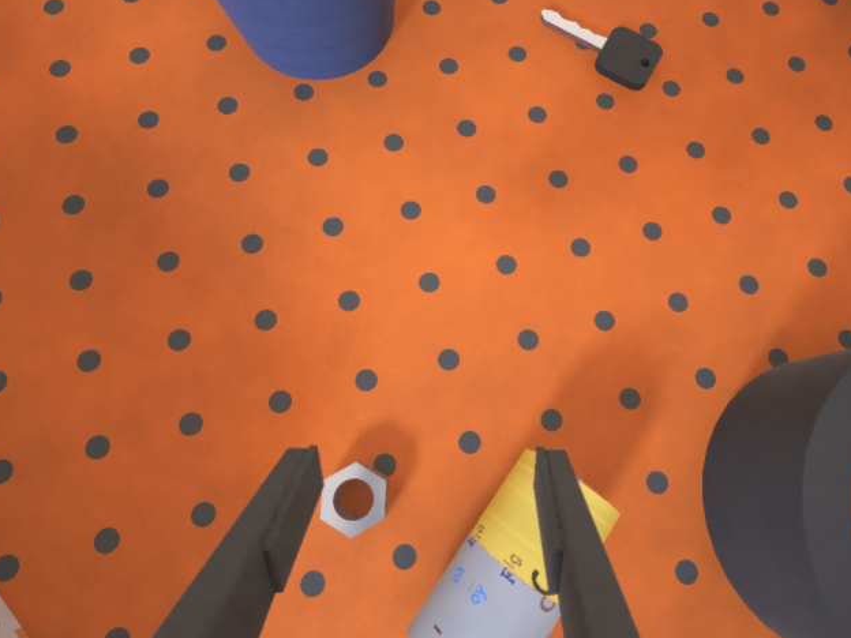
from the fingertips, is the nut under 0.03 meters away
no
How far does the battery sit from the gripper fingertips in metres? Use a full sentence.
The battery is located 0.046 meters from the end effector's fingertips.
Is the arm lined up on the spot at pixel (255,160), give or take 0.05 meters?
no
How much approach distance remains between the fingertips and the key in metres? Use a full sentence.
Along where the gripper points, the separation between its tips and the key is 0.148 meters.
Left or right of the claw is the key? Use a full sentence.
Compared with the jaws, the key is off to the right.
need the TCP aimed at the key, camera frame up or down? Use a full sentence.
Pointing the TCP at the key means moving it in the image up.
